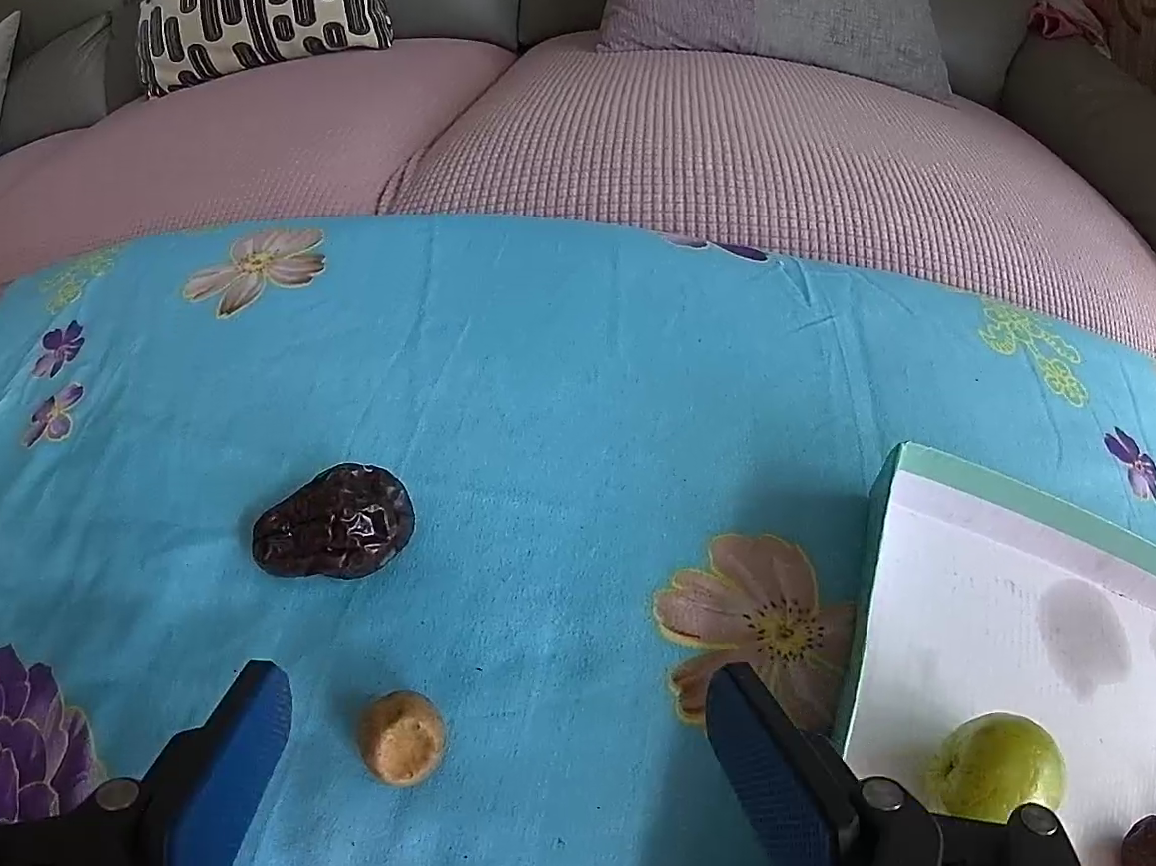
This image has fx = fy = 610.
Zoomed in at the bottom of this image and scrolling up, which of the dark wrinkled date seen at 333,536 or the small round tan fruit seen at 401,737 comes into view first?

The small round tan fruit.

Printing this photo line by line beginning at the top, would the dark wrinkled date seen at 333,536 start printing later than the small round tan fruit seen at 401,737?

No.

